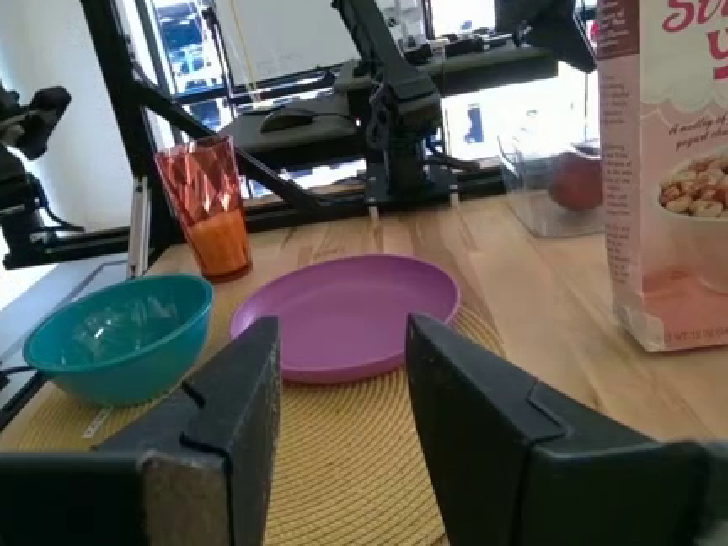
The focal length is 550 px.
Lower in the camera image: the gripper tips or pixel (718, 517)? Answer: Pixel (718, 517).
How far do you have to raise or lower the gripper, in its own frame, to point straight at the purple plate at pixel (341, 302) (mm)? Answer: Down by 174 mm.
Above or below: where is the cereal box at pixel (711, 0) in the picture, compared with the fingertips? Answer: Above.
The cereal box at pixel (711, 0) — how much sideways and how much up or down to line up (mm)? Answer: Right by 206 mm; up by 76 mm.
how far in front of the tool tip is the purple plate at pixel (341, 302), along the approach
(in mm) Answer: 367 mm.
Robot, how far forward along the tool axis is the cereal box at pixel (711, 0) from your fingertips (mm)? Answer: 214 mm.
